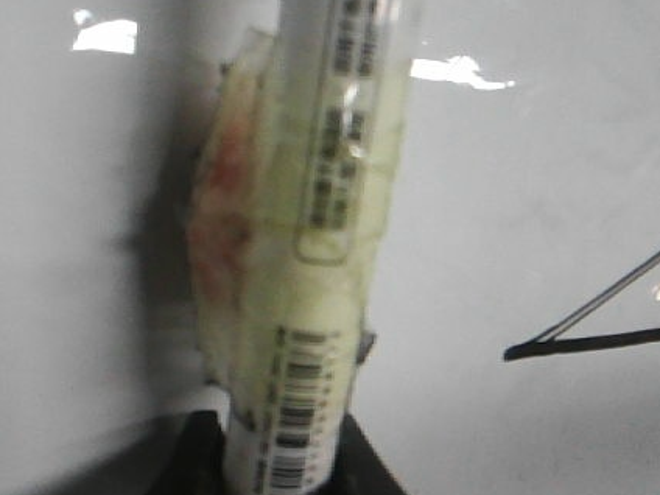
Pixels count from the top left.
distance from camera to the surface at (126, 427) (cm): 11.2
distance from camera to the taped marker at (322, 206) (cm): 7.2
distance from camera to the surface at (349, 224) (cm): 7.4
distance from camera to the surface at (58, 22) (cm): 8.9
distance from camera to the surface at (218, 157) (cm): 8.3
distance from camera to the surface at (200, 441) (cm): 10.0
